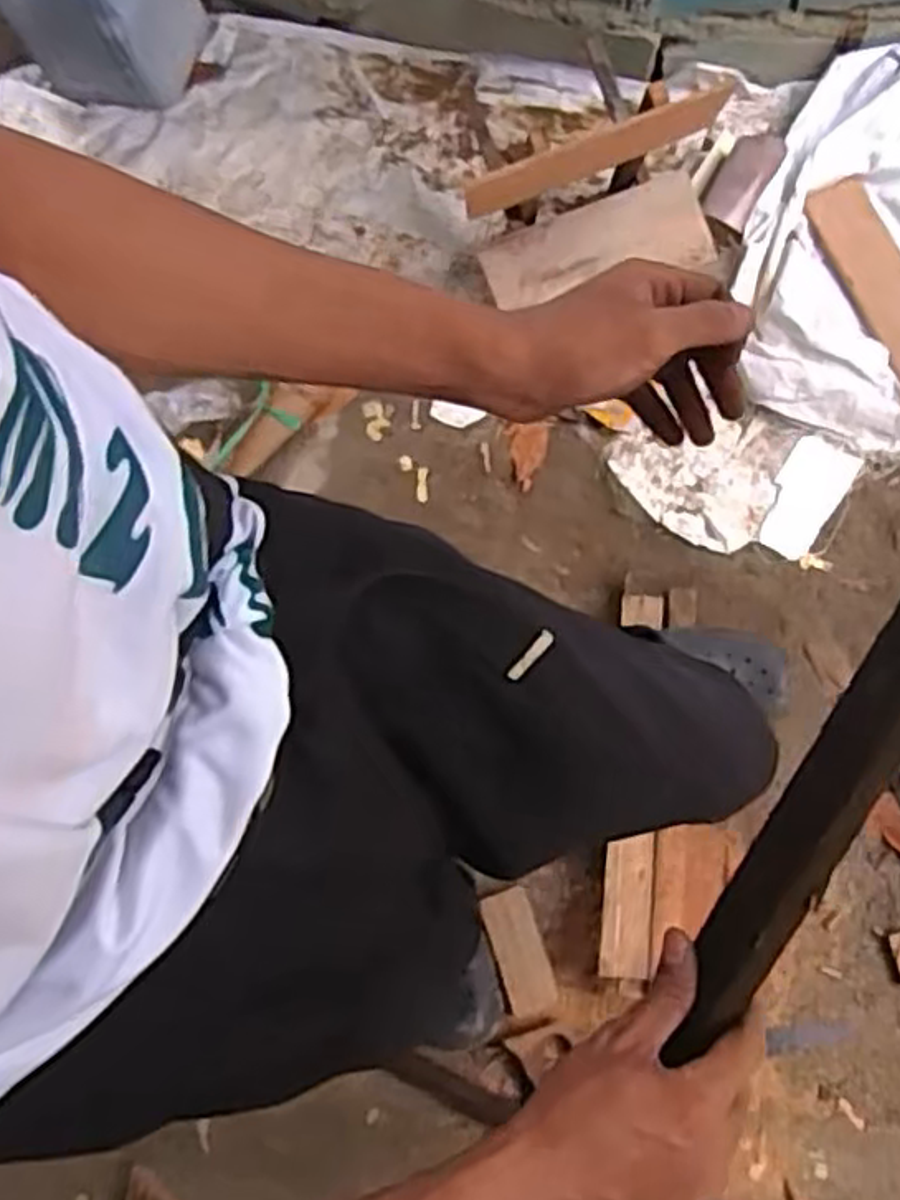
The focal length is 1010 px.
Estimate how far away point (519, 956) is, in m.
1.270
